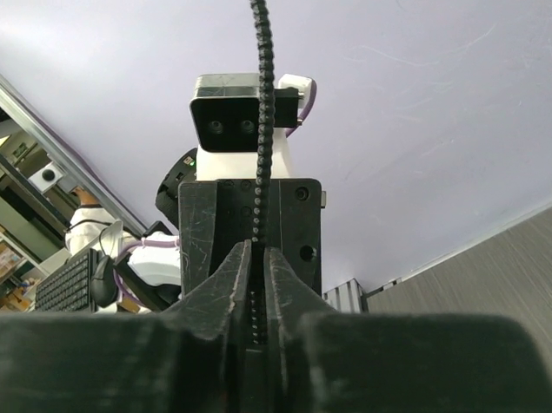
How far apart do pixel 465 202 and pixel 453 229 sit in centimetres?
6.1

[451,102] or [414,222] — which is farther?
[414,222]

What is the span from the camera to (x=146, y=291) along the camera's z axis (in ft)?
1.706

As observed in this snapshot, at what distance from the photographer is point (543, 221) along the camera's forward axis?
2.058 feet

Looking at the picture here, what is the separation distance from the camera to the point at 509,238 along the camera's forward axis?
645 millimetres

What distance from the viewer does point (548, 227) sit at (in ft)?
2.005

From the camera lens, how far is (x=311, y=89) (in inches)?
9.27

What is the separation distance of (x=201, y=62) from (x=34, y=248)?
4491 millimetres

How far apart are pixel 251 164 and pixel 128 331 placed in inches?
7.41

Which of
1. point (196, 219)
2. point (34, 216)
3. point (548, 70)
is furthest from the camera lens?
point (34, 216)

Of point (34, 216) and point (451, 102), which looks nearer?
point (451, 102)

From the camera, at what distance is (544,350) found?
0.033 meters

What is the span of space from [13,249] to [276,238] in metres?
4.541

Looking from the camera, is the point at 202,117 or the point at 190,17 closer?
the point at 202,117

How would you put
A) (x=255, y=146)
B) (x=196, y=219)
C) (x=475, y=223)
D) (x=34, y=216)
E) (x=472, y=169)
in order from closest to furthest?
(x=196, y=219) → (x=255, y=146) → (x=472, y=169) → (x=475, y=223) → (x=34, y=216)

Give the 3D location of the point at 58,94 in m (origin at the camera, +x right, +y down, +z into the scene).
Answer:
(-0.410, -0.212, 0.692)

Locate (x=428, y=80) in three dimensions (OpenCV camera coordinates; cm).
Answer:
(25.3, -21.1, 63.4)

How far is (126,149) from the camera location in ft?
2.404

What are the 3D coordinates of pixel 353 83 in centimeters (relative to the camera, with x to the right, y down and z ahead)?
(13.1, -21.0, 64.6)

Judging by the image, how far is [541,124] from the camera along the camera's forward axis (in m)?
0.652

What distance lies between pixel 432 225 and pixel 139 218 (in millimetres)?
609

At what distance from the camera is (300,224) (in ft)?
0.657

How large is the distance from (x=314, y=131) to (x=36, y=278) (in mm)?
4354
